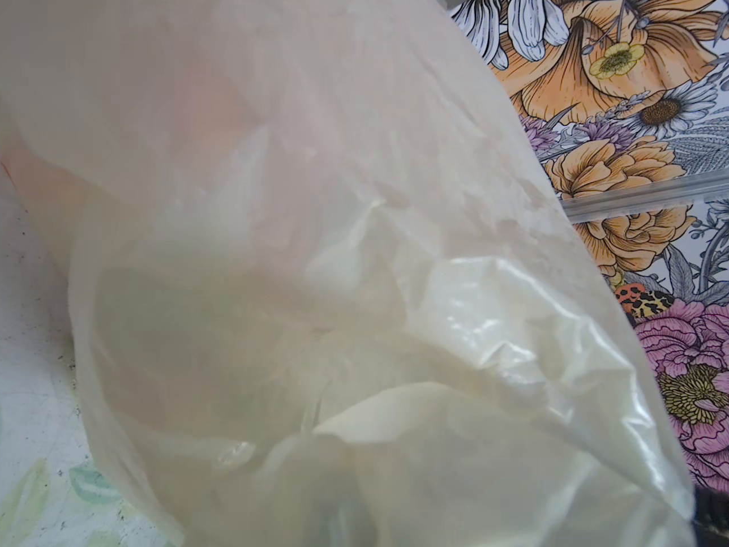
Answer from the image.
Prompt: From this vantage point, how far off is the spot at (698, 452)?
1) 111 cm 2) 67 cm 3) 40 cm
Response: 2) 67 cm

Prompt: I want to know how far the spot at (686, 289) is from the spot at (643, 59).
1) 90 cm 2) 19 cm 3) 41 cm 4) 195 cm
Response: 3) 41 cm

Prompt: So how far away from us is the spot at (690, 330) in this picture?
1) 73 cm 2) 146 cm
Response: 1) 73 cm

Prompt: What's the distance to the spot at (56, 421) from the camera position?
1) 46 cm 2) 18 cm 3) 29 cm
Response: 2) 18 cm

Prompt: Of the two, the spot at (686, 289) and the spot at (643, 59), which is closest to the camera?
1) the spot at (686, 289) 2) the spot at (643, 59)
Response: 2) the spot at (643, 59)

Prompt: If I'm looking through this camera, how far away is the spot at (652, 303)?
1) 696 cm 2) 335 cm 3) 161 cm 4) 78 cm
Response: 4) 78 cm

